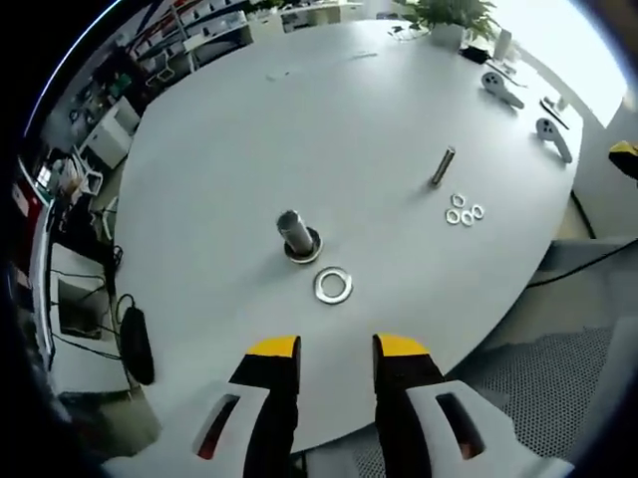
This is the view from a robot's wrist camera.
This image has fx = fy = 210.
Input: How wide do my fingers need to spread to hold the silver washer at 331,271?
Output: Best guess: 3.6 cm.
